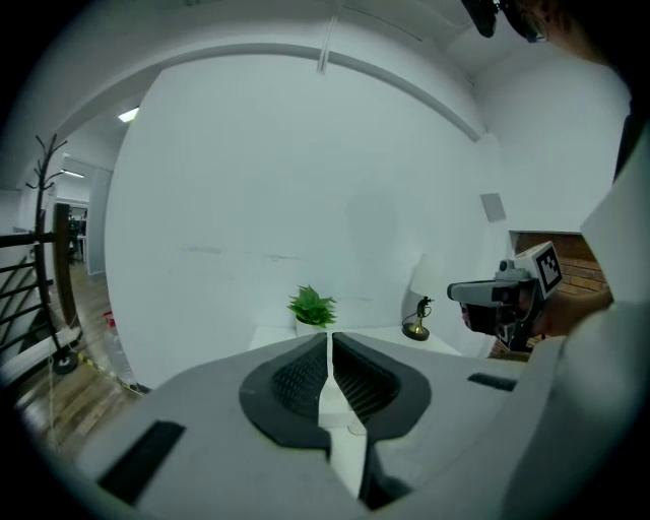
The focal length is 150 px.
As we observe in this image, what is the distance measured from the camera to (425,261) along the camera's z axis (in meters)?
0.588

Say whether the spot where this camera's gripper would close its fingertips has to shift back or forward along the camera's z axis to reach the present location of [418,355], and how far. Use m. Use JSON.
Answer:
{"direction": "back", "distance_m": 0.050}

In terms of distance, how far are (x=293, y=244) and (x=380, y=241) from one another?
362mm

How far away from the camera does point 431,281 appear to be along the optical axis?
0.550 meters

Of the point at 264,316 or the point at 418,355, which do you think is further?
the point at 264,316

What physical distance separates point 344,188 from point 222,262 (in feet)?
1.816

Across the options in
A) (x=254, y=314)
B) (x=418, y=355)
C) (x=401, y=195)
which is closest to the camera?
(x=418, y=355)

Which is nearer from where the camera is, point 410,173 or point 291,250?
point 291,250

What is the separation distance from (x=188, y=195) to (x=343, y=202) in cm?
62.3

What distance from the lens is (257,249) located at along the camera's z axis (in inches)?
21.16

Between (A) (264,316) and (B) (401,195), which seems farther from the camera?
(B) (401,195)

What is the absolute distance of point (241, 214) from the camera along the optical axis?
0.512m

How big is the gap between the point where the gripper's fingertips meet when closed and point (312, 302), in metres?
0.415

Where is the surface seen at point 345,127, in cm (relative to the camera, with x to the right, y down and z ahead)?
(8.4, -57.2, 55.2)

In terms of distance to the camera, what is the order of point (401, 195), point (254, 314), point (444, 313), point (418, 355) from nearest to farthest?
point (418, 355) → point (254, 314) → point (401, 195) → point (444, 313)

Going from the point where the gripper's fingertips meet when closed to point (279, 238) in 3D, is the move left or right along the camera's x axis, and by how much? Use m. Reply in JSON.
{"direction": "left", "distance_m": 0.181}

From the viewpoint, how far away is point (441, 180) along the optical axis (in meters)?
0.681

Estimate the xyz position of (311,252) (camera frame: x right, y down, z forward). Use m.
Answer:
(-0.058, -0.020, 0.579)

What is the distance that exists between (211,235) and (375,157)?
74.6 centimetres

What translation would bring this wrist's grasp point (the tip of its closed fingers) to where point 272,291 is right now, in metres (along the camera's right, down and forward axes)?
(-0.214, 0.079, 0.453)

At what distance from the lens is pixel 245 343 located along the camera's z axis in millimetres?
555

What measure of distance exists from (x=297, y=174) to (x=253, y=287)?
0.465 metres

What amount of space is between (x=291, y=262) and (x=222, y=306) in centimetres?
33.3

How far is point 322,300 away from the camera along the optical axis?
0.541 metres

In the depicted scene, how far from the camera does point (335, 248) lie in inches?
23.49

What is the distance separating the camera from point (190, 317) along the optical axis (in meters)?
0.500

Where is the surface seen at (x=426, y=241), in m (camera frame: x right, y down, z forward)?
(0.495, -0.082, 0.684)
